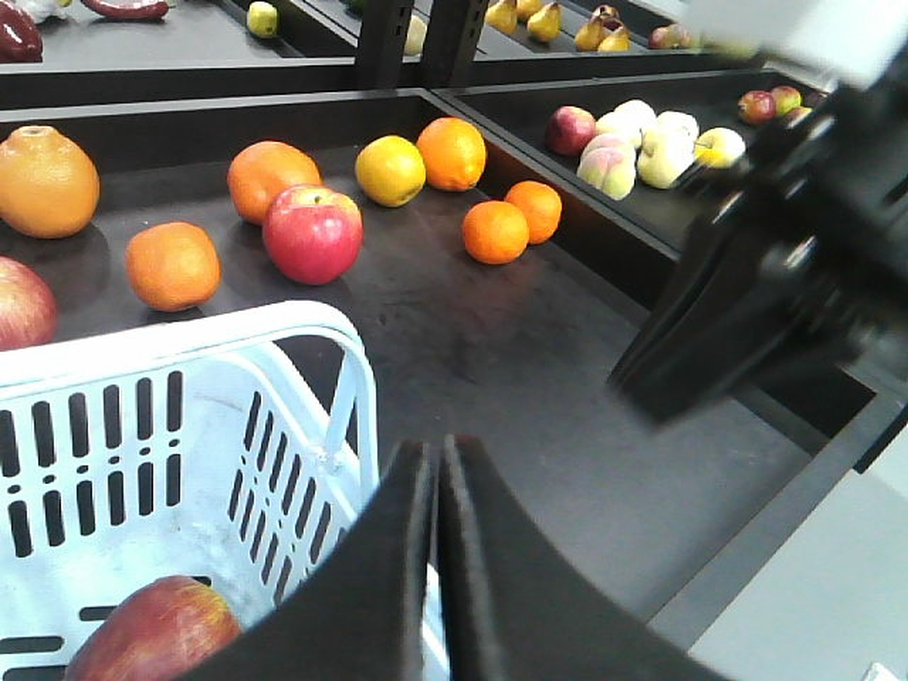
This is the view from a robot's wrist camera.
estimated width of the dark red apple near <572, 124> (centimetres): 7.9
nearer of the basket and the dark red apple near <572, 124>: basket
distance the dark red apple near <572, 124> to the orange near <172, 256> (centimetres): 72.1
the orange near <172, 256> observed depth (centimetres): 57.5
